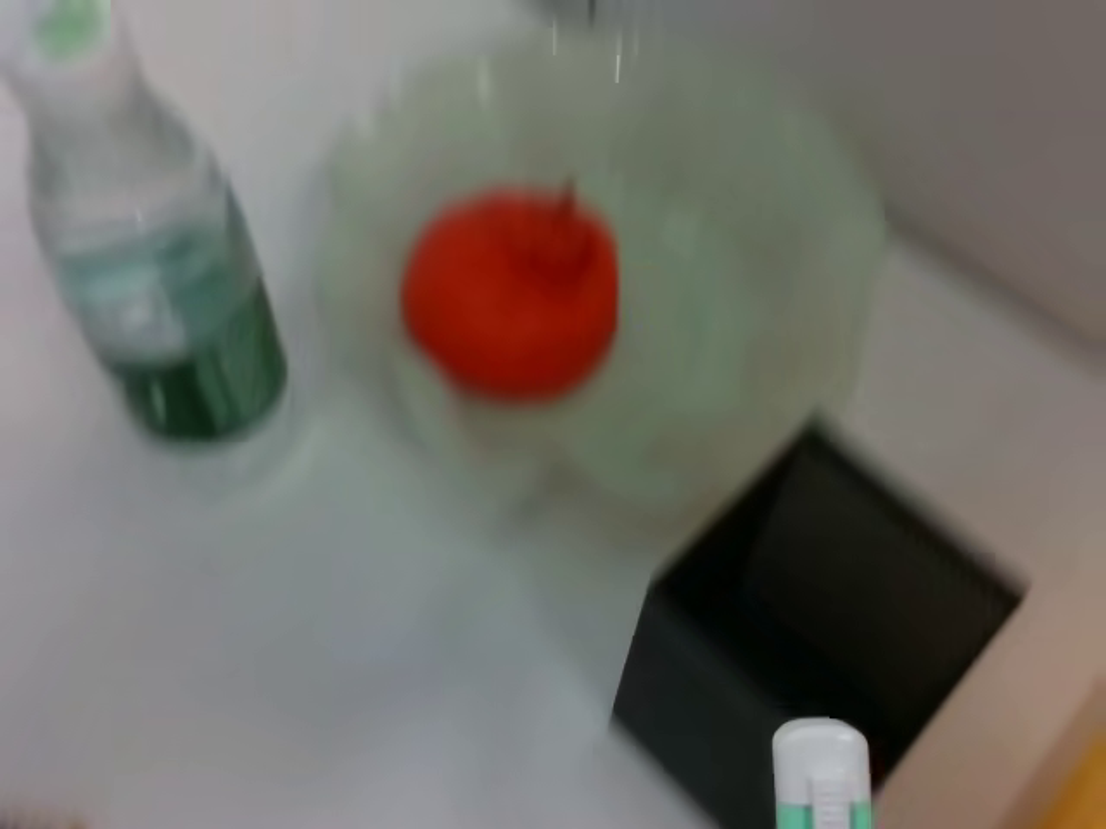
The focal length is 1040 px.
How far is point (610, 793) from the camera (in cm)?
35.1
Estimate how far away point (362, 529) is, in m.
0.40
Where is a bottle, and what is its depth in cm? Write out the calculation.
Location: (154, 294)
Opposite edges: (42, 248), (226, 178)
Apparent size = √((226 - 42)² + (248 - 178)²) = 197 px
Actual size ≈ 5.6 cm
Depth = focal length · actual size / apparent size = 1040 · 5.6 / 197 = 29.6 cm
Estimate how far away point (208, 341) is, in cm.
33.5
